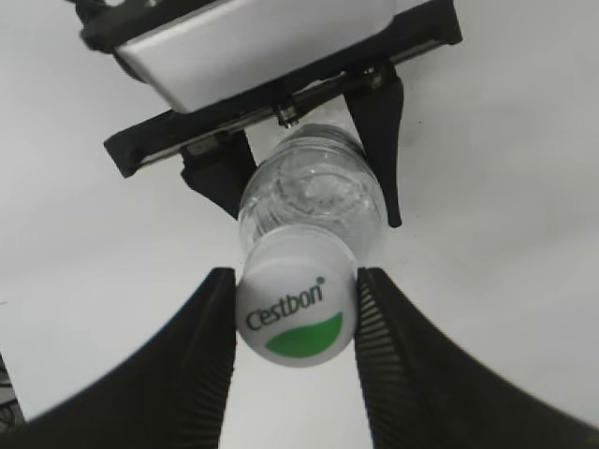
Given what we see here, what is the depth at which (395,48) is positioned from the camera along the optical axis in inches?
6.33

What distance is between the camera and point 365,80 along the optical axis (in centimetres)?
16.9

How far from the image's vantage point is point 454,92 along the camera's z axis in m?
0.27

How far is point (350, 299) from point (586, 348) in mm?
222

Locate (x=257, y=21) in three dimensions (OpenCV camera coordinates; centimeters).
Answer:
(-1.0, -4.1, 10.0)

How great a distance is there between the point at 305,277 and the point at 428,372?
0.04m

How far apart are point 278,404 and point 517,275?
0.518 feet

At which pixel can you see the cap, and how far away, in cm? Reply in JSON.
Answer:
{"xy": [297, 311], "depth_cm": 10.2}

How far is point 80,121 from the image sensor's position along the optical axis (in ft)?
0.93

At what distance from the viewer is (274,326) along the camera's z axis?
104mm

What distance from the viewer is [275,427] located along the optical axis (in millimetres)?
273

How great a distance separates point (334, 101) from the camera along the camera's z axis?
27.2cm

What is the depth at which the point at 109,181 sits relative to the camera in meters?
0.28

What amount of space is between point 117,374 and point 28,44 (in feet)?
0.93

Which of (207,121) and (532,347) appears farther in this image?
(532,347)

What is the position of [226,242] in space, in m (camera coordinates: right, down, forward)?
(-0.046, 0.021, 0.279)

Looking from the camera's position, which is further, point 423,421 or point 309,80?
point 309,80

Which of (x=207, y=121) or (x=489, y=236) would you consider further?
(x=489, y=236)
